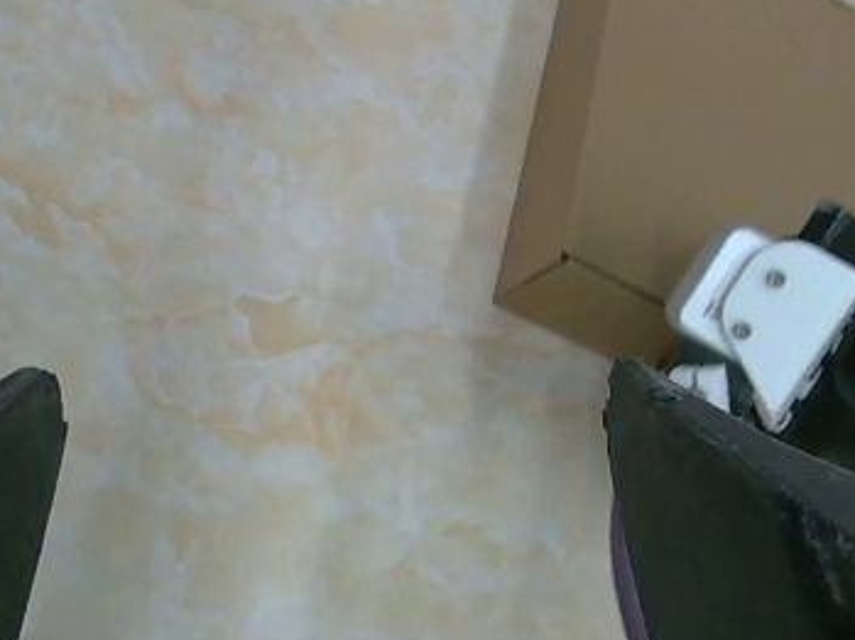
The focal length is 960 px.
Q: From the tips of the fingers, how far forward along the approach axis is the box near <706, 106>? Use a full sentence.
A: The gripper's remaining advance to be level with the box near <706, 106> is 11.9 inches.
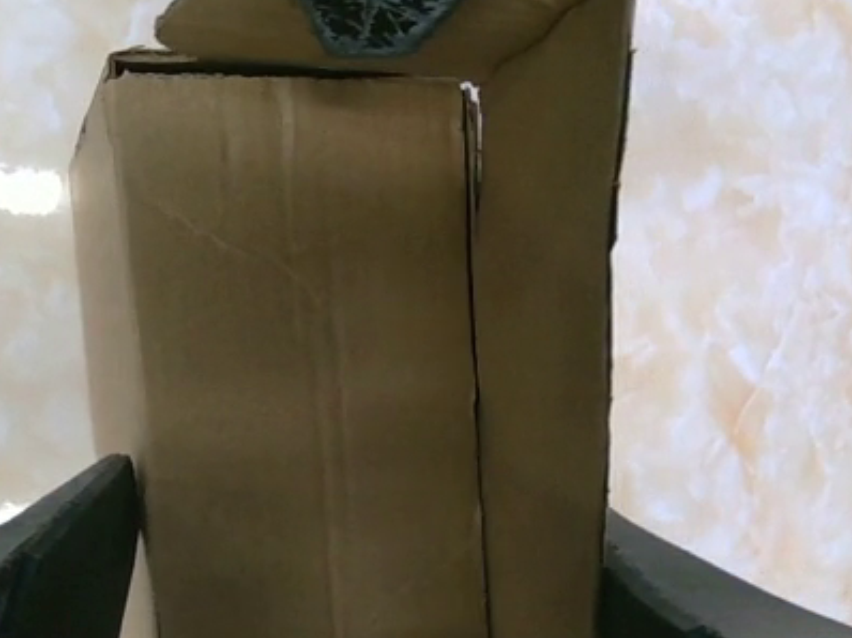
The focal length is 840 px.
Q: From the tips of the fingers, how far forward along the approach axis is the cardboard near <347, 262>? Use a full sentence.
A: The gripper's remaining advance to be level with the cardboard near <347, 262> is 0.6 inches.
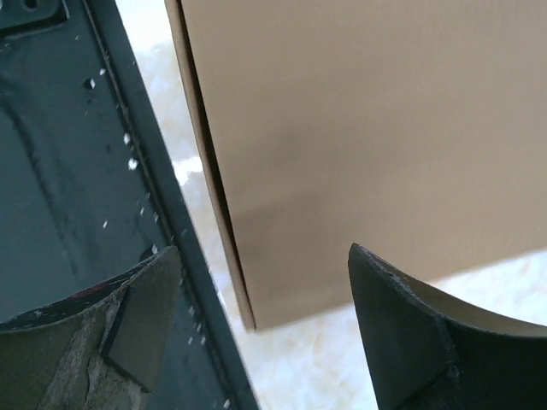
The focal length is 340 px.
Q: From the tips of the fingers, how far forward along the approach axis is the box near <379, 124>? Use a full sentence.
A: The gripper's remaining advance to be level with the box near <379, 124> is 3.0 inches.
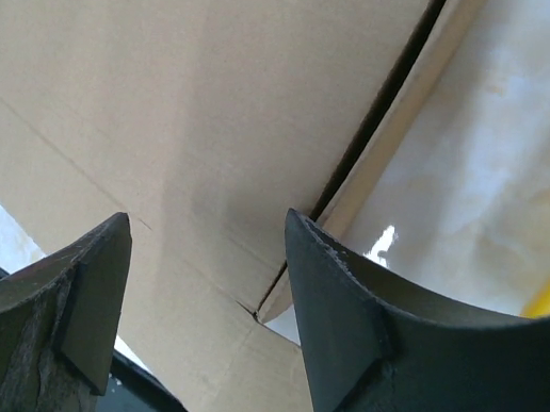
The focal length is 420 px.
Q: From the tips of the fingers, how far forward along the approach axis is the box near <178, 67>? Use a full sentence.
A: The gripper's remaining advance to be level with the box near <178, 67> is 2.7 inches.
